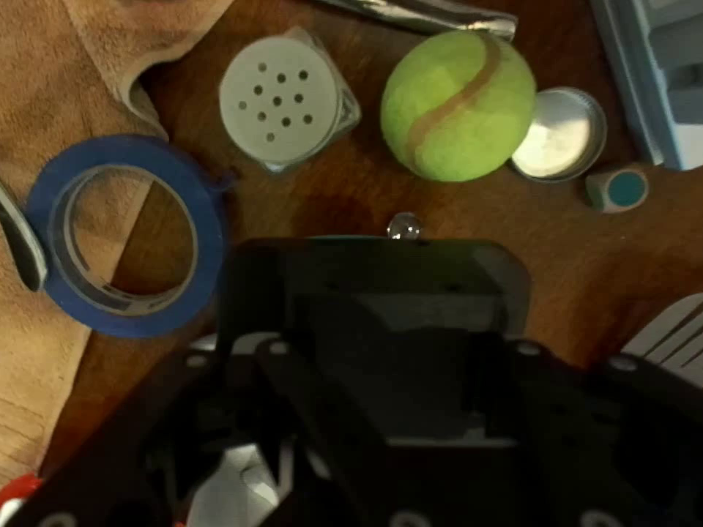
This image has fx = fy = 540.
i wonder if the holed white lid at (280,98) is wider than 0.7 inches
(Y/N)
Y
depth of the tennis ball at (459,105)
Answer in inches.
7.9 inches
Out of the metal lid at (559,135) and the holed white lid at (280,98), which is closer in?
the holed white lid
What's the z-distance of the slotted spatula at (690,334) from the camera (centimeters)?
24.8 centimeters
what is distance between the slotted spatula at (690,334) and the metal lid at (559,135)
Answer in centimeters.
11.0 centimeters
